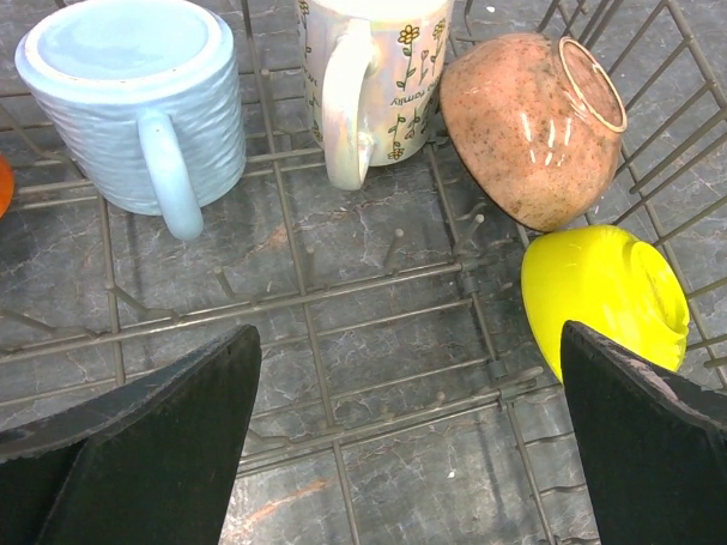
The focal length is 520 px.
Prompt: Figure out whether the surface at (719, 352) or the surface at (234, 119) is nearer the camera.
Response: The surface at (234, 119).

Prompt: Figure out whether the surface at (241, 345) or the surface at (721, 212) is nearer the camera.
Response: The surface at (241, 345).

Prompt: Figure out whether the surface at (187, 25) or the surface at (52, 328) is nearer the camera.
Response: The surface at (187, 25).

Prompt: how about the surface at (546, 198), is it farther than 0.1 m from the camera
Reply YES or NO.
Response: YES.

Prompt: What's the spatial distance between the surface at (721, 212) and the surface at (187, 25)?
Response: 0.432 m.

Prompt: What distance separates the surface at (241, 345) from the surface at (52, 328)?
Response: 0.258 m.

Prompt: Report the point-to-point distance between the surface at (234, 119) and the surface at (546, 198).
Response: 0.181 m.

